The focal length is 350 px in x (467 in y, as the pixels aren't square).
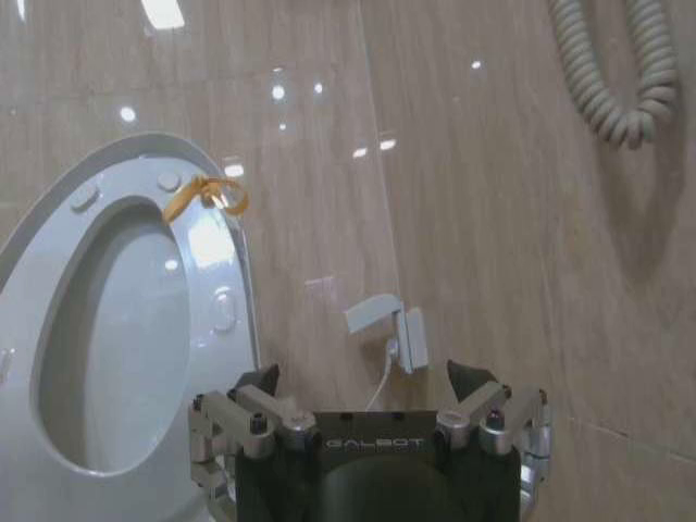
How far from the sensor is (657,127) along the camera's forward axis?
189 mm

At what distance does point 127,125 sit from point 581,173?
0.925 meters

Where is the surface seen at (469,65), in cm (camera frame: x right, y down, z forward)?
(13.4, -16.8, 39.0)

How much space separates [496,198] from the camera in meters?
0.362

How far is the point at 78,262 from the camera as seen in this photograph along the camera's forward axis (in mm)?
527

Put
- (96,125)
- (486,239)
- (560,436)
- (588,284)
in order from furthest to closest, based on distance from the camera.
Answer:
(96,125)
(486,239)
(560,436)
(588,284)

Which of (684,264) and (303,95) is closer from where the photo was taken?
(684,264)

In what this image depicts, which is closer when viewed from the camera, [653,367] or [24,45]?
[653,367]

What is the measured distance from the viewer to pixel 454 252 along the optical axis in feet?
1.603

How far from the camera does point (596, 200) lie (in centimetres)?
23.4

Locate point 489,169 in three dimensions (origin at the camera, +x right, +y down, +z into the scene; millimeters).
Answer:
(148, -77, 368)

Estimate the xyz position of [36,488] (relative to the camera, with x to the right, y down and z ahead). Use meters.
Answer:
(-0.358, 0.191, 0.404)

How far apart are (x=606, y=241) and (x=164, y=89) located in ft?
3.045

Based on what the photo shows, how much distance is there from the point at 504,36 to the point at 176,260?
492 mm

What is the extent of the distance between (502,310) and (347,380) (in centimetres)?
50.1

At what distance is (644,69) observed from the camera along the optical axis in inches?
7.51

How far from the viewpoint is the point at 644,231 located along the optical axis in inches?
7.98

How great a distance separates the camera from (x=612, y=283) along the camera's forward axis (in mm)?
228

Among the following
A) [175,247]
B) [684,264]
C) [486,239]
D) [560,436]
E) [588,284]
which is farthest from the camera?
[175,247]

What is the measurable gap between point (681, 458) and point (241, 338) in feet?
1.348

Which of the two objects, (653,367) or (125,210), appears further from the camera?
(125,210)

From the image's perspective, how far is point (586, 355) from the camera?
25.8 centimetres

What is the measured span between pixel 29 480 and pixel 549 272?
0.576 m
